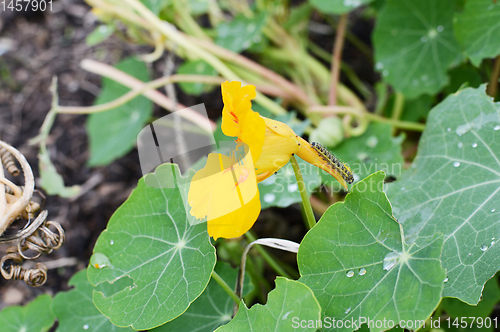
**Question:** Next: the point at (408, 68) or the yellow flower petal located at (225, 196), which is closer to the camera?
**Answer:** The yellow flower petal located at (225, 196).

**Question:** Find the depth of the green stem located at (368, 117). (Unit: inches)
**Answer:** 11.4 inches.

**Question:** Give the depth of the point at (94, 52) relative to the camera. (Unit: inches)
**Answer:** 16.4 inches.

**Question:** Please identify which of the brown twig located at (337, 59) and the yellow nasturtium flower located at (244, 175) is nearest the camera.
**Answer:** The yellow nasturtium flower.

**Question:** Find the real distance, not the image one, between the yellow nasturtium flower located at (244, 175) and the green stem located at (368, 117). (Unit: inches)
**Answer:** 5.4 inches.

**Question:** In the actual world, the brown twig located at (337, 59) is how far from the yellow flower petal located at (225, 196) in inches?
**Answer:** 6.7 inches.

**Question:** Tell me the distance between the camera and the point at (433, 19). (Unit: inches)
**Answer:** 11.4 inches.

